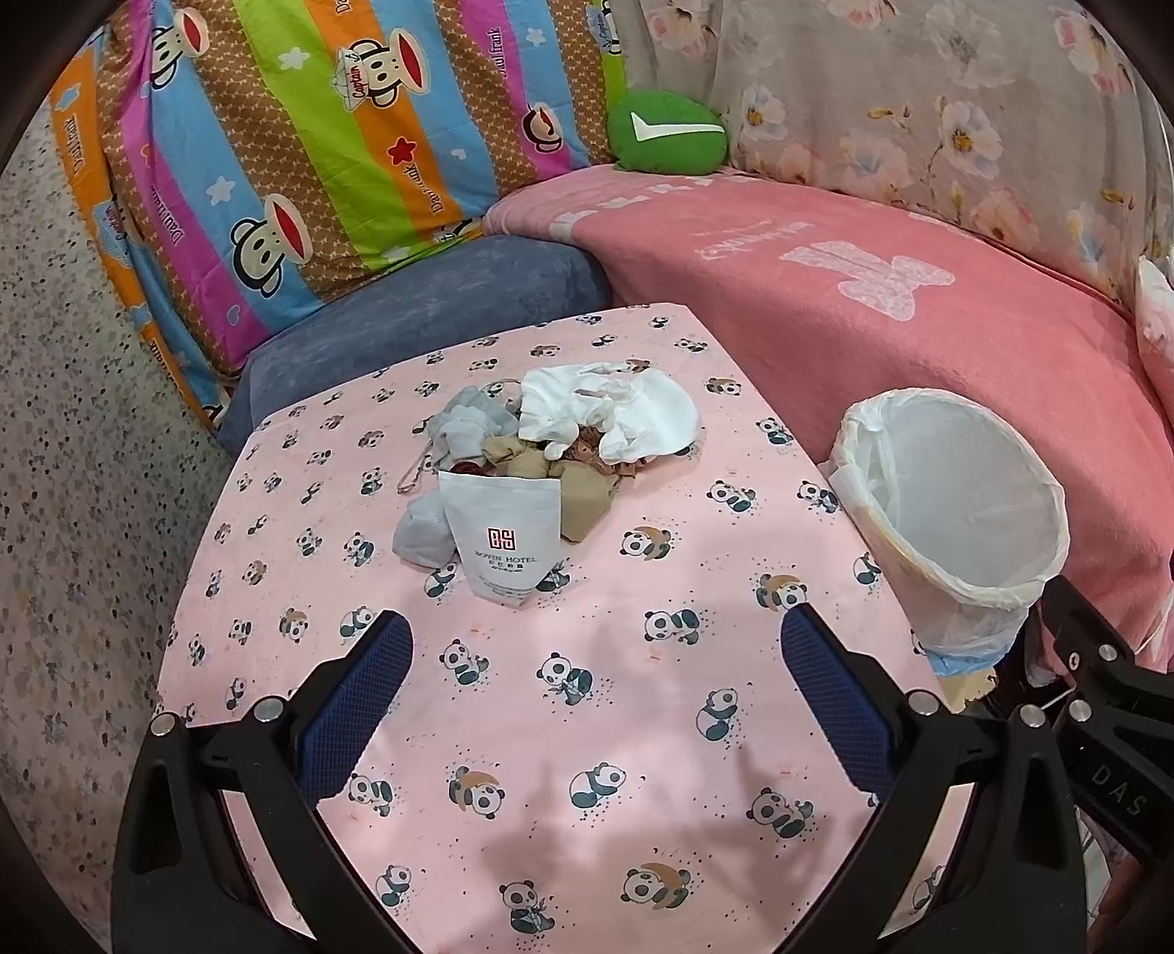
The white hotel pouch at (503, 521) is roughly 63 mm across.
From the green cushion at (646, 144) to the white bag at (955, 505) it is 1191 mm.
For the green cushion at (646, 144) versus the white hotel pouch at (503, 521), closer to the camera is the white hotel pouch.
